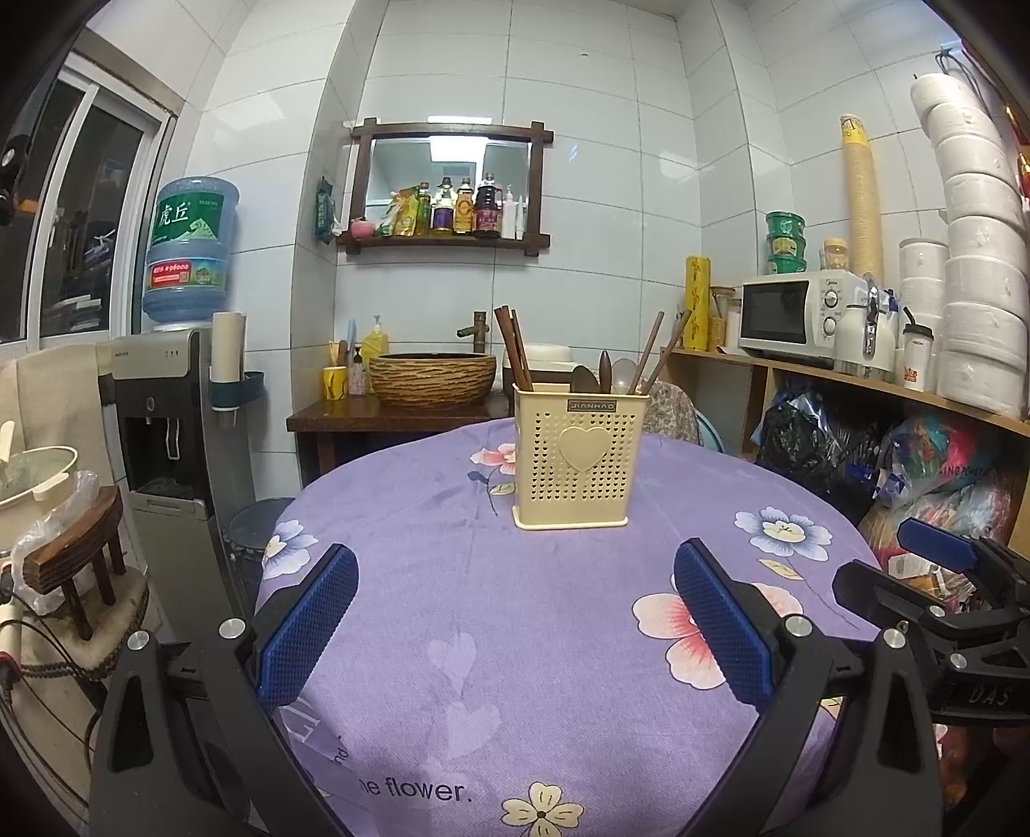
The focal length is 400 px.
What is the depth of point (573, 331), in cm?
144.0
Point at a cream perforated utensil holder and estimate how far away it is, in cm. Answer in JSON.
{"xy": [571, 456], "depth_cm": 40.5}
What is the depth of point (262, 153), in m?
0.754
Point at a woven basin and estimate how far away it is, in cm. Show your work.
Position in the image: (431, 378)
Edge pixels: (432, 353), (432, 407)
Size in pixels = 407 - 353 = 54 px
Physical size ≈ 13.9 cm
Depth = focal length × physical size / size in pixels = 400 × 13.9 / 54 = 103.0 cm
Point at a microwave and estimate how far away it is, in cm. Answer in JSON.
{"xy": [795, 313], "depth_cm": 86.7}
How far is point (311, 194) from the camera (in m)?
0.889
